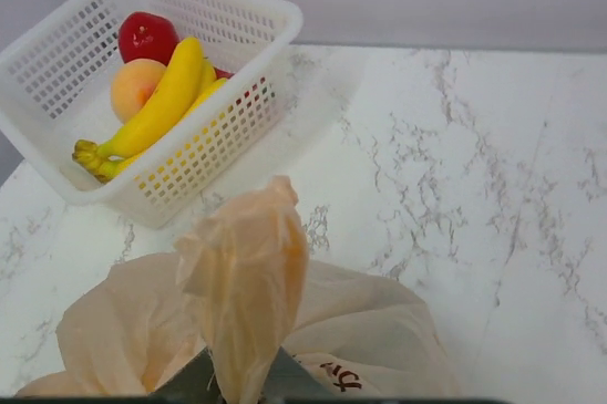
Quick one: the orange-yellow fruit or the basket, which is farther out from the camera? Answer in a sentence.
As for the basket and the orange-yellow fruit, the farther away is the basket.
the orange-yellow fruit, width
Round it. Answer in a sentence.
The true width of the orange-yellow fruit is 0.07 meters.
